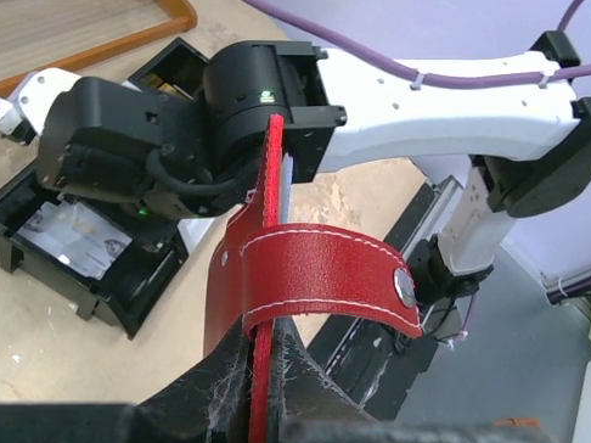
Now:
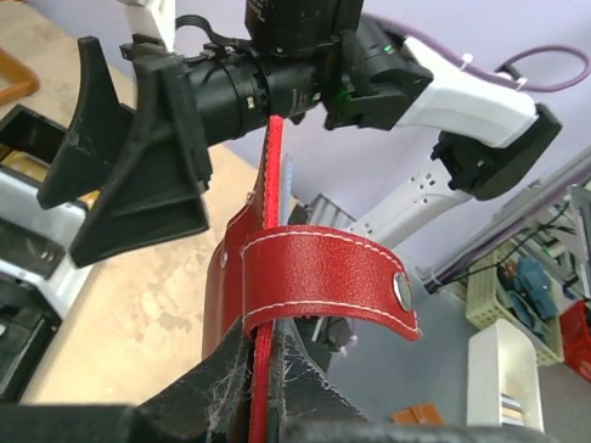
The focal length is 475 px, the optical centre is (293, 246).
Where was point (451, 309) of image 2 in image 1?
[573, 325]
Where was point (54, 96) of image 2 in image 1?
[207, 35]
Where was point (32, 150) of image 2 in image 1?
[182, 84]
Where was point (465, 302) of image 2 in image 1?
[590, 321]
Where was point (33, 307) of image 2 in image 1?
[165, 235]
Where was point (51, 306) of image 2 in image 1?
[182, 238]
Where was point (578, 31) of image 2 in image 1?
out of view
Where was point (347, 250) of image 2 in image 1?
moved
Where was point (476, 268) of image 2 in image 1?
out of view
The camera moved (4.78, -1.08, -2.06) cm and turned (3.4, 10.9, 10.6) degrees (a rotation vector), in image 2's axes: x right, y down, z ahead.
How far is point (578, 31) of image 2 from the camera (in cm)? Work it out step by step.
Same point in image 1: out of view, so can't triangulate
Depth by eye ≈ 68.1 cm
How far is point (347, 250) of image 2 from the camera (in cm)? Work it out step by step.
Same point in image 1: it moved, so can't triangulate
Depth by eye ≈ 10.6 cm
